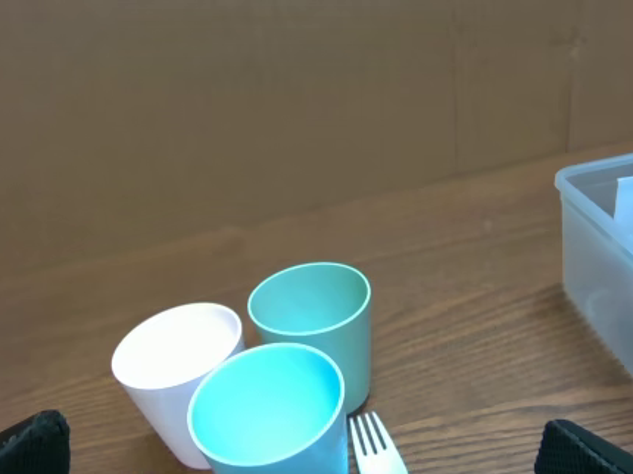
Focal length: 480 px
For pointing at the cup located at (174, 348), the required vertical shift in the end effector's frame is down.
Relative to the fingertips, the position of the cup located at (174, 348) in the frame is higher.
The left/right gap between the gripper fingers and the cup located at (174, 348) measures 84 millimeters left.
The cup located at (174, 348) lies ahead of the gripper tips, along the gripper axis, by 177 millimeters.
